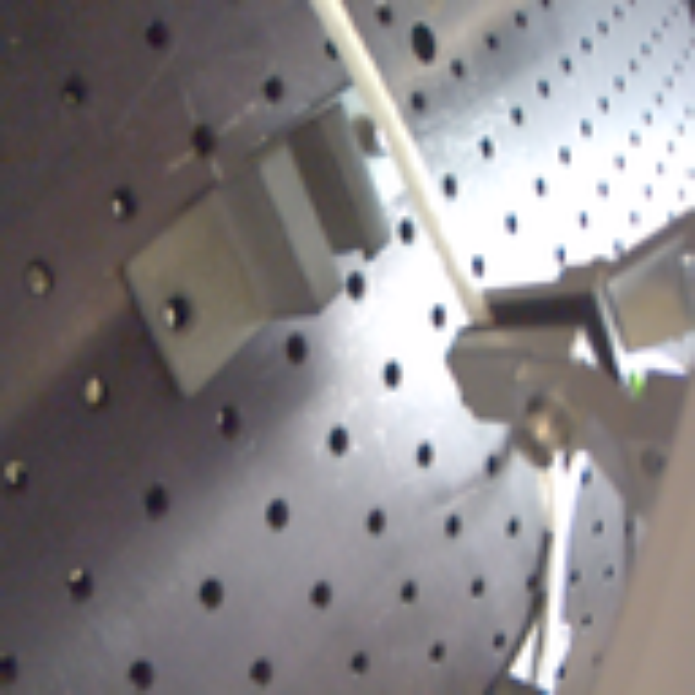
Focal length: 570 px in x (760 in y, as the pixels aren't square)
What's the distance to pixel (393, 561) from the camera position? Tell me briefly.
Somewhere near 0.182 metres.
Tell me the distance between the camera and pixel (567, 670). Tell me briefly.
The camera is 0.251 metres from pixel (567, 670).
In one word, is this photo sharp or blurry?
Blurry
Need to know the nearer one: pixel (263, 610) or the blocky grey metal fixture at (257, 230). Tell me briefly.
That would be the blocky grey metal fixture at (257, 230).
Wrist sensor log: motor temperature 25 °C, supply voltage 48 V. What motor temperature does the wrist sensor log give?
25 °C
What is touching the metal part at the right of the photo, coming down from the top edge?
a pale cable or rod
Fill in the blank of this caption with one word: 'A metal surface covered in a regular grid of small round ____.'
Holes
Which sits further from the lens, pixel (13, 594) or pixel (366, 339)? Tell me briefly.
Pixel (366, 339) sits farther back.
